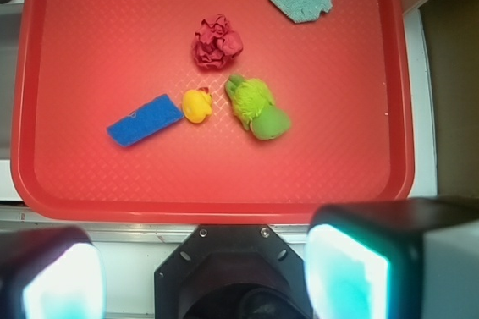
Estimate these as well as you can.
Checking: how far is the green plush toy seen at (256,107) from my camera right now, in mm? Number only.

269

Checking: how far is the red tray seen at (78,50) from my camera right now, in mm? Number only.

295

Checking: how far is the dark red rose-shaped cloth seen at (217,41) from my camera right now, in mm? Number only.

271

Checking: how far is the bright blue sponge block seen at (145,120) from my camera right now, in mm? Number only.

276

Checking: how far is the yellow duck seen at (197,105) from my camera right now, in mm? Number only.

278

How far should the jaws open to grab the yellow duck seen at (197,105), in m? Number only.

0.030

